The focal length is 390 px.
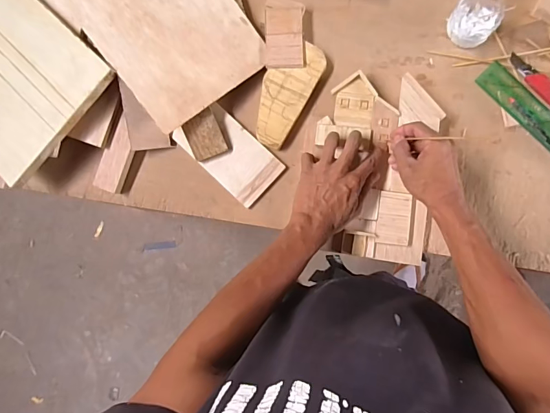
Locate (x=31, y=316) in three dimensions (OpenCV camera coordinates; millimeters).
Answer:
(-846, 378, 1395)

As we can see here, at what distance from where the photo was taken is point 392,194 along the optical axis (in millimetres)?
562

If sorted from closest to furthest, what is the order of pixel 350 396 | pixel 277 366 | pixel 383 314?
pixel 350 396 → pixel 277 366 → pixel 383 314

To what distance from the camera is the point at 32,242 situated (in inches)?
55.50

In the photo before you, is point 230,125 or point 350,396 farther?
point 230,125

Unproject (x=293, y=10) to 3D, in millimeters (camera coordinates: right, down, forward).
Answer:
(29, -305, 591)

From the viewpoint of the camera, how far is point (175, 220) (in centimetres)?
138.0

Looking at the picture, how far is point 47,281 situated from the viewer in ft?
4.555

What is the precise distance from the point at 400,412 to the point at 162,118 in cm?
46.8

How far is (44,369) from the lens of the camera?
4.534ft

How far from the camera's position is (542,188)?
1.877ft

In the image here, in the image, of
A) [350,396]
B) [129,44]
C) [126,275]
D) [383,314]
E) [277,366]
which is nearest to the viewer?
[350,396]

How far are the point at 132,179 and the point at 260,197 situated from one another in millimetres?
207

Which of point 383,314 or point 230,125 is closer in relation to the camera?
point 383,314

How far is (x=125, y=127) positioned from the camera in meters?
0.593

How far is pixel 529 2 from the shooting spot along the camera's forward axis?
576mm

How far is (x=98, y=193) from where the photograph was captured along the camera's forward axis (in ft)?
2.050

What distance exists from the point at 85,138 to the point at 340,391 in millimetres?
515

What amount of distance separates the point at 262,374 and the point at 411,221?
355mm

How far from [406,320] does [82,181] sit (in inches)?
20.50

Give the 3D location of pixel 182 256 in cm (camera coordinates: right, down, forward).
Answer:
(-32.3, 17.0, 137.9)

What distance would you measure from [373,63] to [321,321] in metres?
0.423

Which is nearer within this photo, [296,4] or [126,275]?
[296,4]
